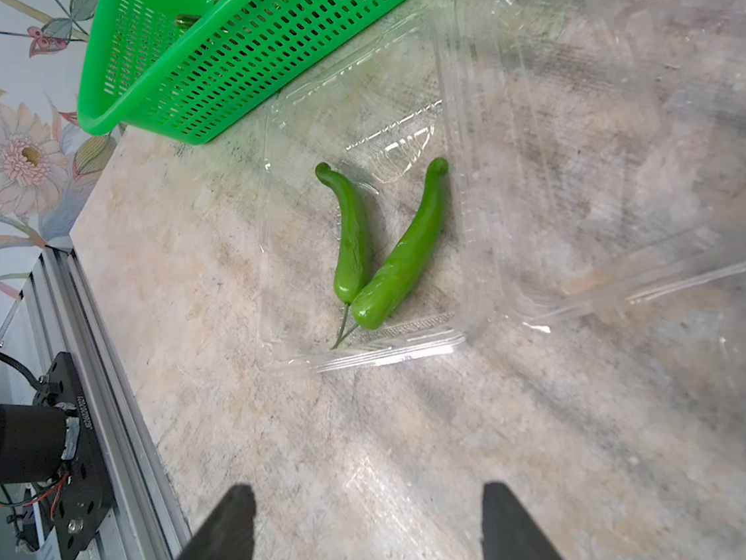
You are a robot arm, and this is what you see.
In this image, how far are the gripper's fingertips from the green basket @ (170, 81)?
Around 0.351 metres, I'd say.
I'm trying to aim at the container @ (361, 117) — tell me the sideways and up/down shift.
0.006 metres to the left and 0.031 metres up, roughly.
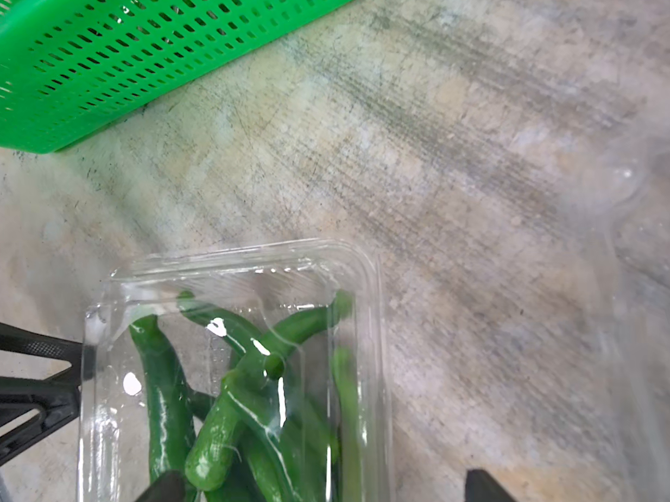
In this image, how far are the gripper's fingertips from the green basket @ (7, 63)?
Around 0.231 metres, I'd say.
